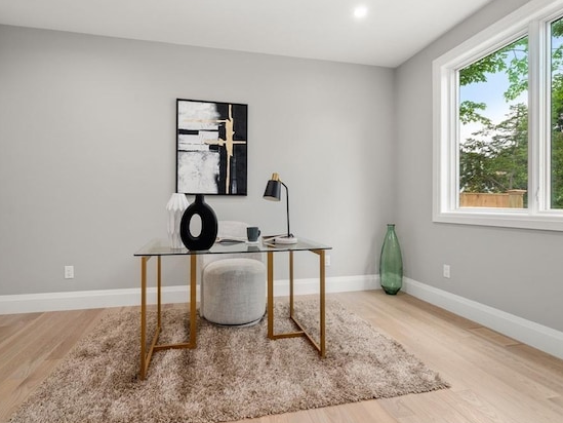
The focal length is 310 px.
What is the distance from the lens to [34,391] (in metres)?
1.52

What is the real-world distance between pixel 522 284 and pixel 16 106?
14.0 feet

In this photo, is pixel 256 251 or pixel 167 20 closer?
pixel 256 251

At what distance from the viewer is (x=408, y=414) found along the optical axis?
1.45 metres

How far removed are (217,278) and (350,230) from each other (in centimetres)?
174

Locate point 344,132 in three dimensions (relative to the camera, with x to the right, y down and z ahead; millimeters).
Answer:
(680, -863, 3484)

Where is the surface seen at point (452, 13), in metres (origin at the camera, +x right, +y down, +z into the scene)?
(1.40, -1.63, 2.65)

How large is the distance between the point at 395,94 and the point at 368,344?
2784 millimetres

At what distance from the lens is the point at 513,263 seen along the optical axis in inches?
93.0

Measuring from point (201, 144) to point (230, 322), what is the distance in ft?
5.51

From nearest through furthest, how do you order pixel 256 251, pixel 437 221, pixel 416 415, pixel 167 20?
pixel 416 415 → pixel 256 251 → pixel 167 20 → pixel 437 221

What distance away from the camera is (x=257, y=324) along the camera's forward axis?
2435mm

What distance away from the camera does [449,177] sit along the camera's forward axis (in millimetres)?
3041

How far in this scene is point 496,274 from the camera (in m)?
2.49

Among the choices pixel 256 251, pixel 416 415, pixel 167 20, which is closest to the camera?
pixel 416 415

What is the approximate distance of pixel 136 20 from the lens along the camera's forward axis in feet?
8.44

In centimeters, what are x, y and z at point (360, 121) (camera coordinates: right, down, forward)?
(87, -100, 354)

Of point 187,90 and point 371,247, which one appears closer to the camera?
point 187,90

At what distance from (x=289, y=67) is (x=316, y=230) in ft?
5.73

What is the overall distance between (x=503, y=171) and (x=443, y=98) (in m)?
0.91

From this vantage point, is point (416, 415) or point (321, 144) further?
point (321, 144)

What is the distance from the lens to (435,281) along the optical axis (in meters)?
3.09

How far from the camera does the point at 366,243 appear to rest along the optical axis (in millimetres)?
3574
